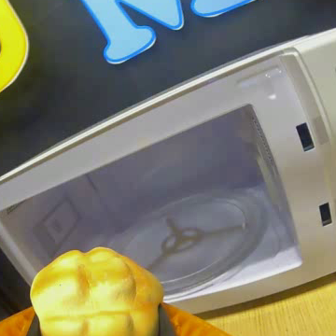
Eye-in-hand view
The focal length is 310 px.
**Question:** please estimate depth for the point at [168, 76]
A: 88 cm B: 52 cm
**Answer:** B

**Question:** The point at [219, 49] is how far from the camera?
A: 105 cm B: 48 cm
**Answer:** B

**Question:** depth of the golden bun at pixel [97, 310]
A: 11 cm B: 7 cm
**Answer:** A

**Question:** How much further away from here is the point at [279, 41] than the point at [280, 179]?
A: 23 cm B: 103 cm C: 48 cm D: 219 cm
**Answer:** A

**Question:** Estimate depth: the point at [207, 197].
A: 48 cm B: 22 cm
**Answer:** A

